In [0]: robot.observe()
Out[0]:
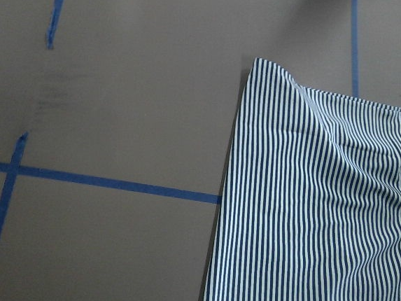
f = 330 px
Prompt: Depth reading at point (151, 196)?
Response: approx. 0.357 meters

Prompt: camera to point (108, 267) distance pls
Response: approx. 0.333 meters

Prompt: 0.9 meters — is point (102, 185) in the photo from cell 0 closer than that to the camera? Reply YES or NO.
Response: YES

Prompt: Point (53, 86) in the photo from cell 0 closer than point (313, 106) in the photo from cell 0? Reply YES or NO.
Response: YES

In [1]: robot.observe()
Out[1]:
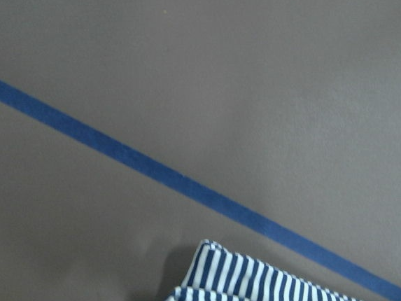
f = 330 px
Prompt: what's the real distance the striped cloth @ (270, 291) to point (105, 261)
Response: approx. 0.088 meters

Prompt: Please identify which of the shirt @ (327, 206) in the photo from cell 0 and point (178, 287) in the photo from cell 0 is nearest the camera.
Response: point (178, 287) in the photo from cell 0

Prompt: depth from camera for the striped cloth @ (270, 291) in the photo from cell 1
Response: approx. 0.171 meters

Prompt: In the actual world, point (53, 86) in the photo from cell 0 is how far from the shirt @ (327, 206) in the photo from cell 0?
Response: approx. 0.349 meters

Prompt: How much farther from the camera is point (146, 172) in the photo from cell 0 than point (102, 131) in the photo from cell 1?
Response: 0.184 meters

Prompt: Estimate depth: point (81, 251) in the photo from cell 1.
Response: approx. 0.168 meters

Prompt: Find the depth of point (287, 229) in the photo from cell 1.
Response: approx. 0.190 meters

